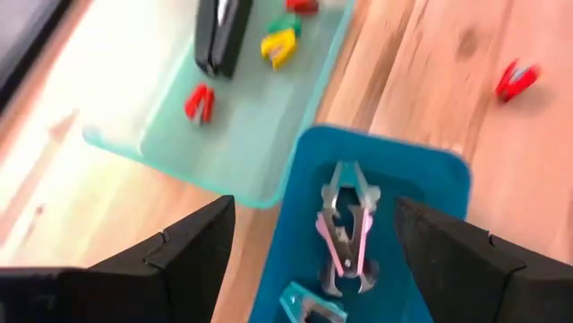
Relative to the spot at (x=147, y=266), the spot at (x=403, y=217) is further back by 40 mm.
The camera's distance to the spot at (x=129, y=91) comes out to 335 mm.
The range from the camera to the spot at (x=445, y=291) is 77 mm.
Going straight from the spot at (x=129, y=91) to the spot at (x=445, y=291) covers 364 mm.
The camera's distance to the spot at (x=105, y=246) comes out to 292 mm.
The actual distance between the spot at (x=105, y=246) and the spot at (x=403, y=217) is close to 304 mm.
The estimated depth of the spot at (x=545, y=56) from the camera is 290 mm.
